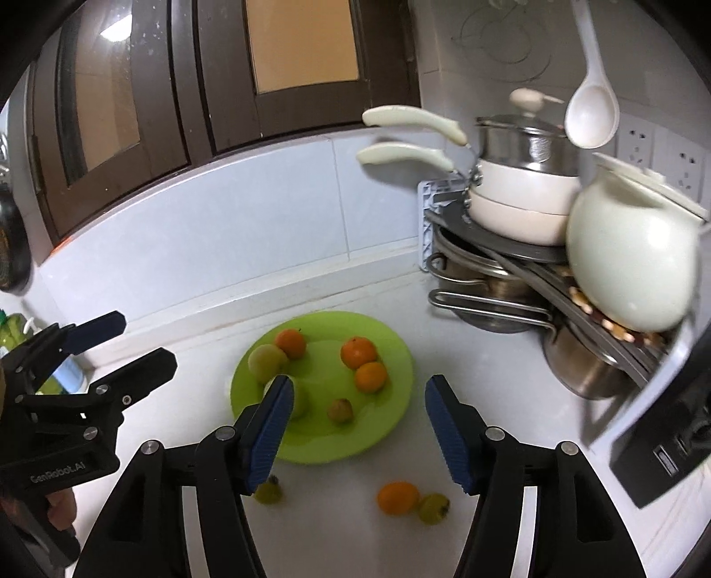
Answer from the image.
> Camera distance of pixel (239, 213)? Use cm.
Relative to the camera, pixel (239, 213) sits at a depth of 35.2cm.
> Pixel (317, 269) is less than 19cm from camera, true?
No.
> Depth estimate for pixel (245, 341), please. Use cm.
Relative to the camera, pixel (245, 341) sits at a depth of 39.8cm.
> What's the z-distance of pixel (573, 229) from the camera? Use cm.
The range from the camera to pixel (573, 229) is 18.8cm.
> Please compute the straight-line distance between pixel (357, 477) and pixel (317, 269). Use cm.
A straight line from pixel (357, 477) to pixel (317, 269) would be 31.8cm long.
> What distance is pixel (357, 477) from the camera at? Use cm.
In this image, the depth of pixel (357, 477) is roughly 22.8cm.
